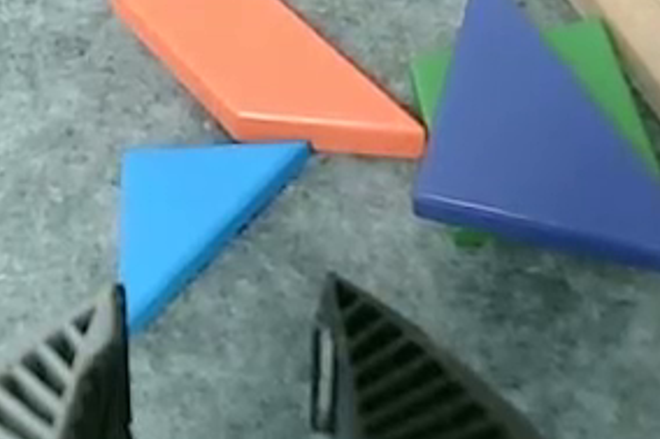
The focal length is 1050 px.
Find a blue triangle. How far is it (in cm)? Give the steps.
Pixel: (196, 214)
Edge pixels: (129, 149), (226, 246)
Apparent size = √((226 − 129)² + (246 − 149)²) = 137 px
True size ≈ 2.5 cm
Depth = focal length × true size / apparent size = 1050 × 2.5 / 137 = 19.2 cm
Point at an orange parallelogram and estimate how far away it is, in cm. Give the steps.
Pixel: (263, 63)
Edge pixels: (218, 125), (305, 21)
Apparent size = √((305 − 218)² + (125 − 21)²) = 136 px
True size ≈ 2.6 cm
Depth = focal length × true size / apparent size = 1050 × 2.6 / 136 = 20.1 cm
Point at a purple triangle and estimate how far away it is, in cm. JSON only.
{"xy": [544, 163], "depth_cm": 16.5}
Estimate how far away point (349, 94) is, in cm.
18.5
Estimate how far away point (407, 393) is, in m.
0.108
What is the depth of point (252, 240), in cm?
17.9
